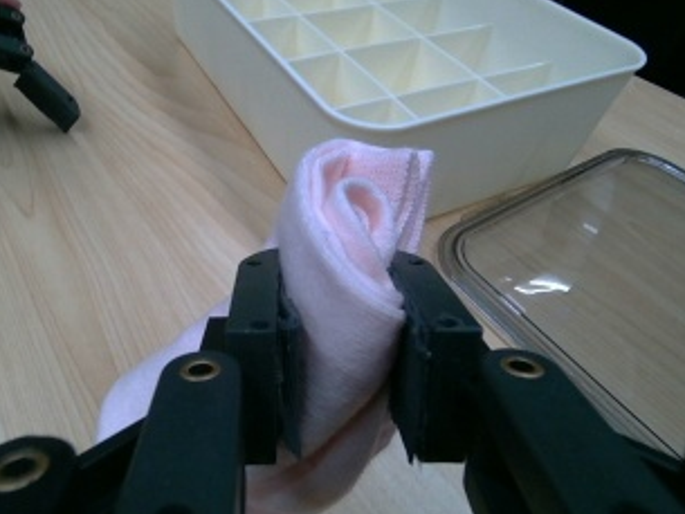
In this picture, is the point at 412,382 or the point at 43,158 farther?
the point at 43,158

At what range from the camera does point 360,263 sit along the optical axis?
8.8 centimetres

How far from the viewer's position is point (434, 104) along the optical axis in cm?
29.5

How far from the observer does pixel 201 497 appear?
4.6 cm

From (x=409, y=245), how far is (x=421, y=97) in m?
0.198

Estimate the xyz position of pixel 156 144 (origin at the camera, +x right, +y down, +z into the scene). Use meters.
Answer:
(-0.118, -0.071, 0.298)

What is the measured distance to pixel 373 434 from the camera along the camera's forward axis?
93 millimetres

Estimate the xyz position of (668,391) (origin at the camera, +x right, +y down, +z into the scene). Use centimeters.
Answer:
(14.2, 5.9, 23.0)

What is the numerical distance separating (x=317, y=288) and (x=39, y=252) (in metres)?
0.207

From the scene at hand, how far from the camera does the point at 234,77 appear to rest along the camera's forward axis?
11.62 inches

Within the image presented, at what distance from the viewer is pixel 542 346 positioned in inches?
9.19

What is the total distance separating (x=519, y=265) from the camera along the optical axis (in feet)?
0.881

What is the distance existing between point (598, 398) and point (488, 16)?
0.879ft

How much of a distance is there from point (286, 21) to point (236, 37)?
0.258 ft

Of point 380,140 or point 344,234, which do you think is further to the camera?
point 380,140

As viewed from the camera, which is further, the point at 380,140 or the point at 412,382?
the point at 380,140

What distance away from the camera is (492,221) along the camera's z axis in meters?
0.282
